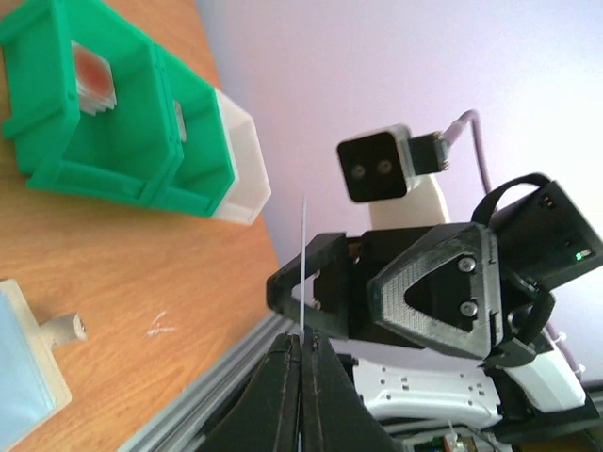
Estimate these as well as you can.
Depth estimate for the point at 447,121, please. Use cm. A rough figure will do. about 68cm
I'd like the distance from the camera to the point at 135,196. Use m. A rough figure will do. about 0.37m
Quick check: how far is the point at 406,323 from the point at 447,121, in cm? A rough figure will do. about 62cm
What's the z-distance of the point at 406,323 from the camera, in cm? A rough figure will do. about 15cm
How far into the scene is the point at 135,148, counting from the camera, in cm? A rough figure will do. about 39cm
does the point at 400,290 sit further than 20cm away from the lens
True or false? false
